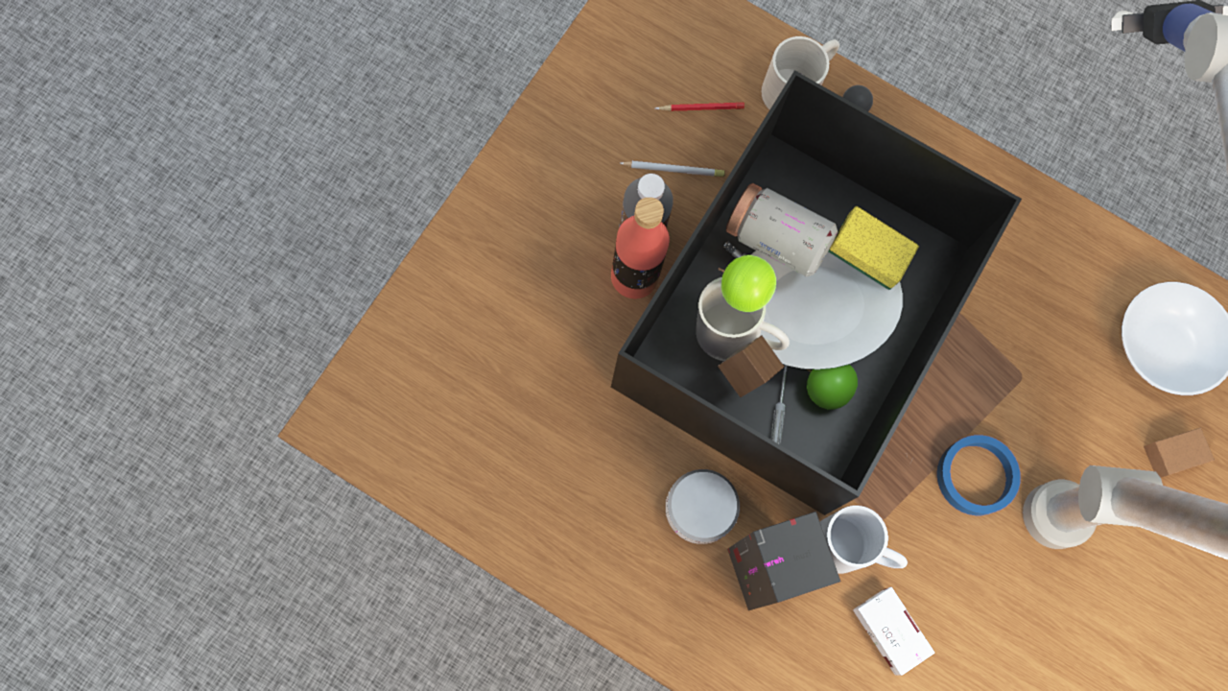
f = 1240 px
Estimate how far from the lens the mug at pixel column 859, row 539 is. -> around 1.48 meters
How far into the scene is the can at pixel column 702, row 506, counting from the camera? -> around 1.45 meters
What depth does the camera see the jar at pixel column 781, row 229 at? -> around 1.45 meters
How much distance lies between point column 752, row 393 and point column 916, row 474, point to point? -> around 0.22 meters
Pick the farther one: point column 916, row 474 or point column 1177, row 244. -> point column 1177, row 244
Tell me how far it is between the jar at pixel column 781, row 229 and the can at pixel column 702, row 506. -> around 0.34 meters
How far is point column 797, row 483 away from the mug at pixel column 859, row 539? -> around 0.13 meters
